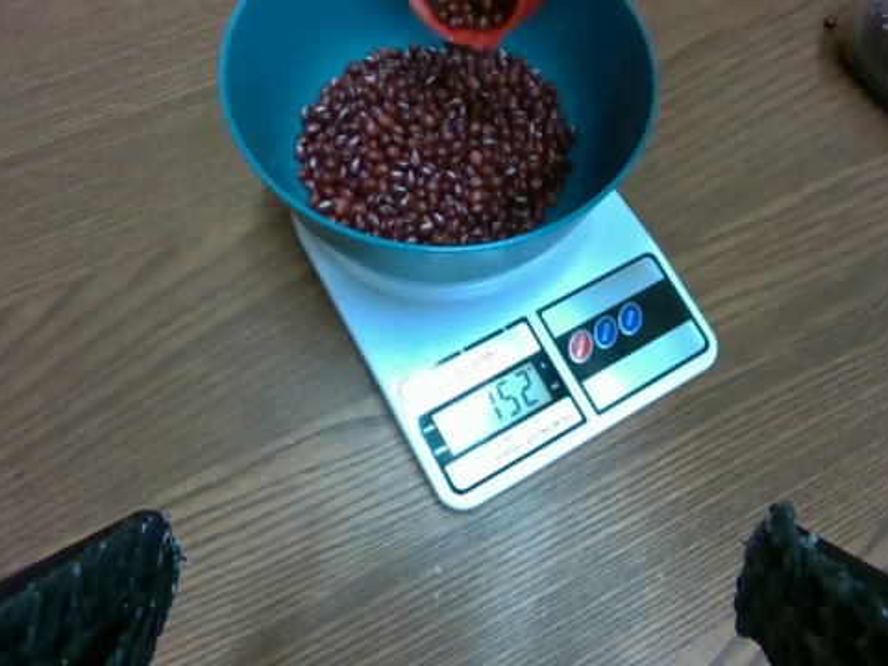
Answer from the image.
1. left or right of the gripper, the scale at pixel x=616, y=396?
Right
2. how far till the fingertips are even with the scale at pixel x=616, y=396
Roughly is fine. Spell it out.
Six inches
